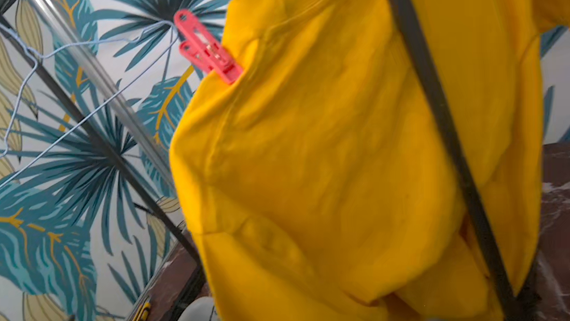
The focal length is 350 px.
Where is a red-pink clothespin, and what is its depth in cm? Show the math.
Position in the image: (221, 61)
Edges: (173, 19), (233, 82)
Apparent size = √((233 − 173)² + (82 − 19)²) = 87 px
Physical size ≈ 5.8 cm
Distance = focal length × physical size ÷ apparent size = 350 × 5.8 ÷ 87 = 23.3 cm
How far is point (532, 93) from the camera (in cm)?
35.3
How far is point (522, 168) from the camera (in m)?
0.379
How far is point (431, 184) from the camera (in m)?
0.301
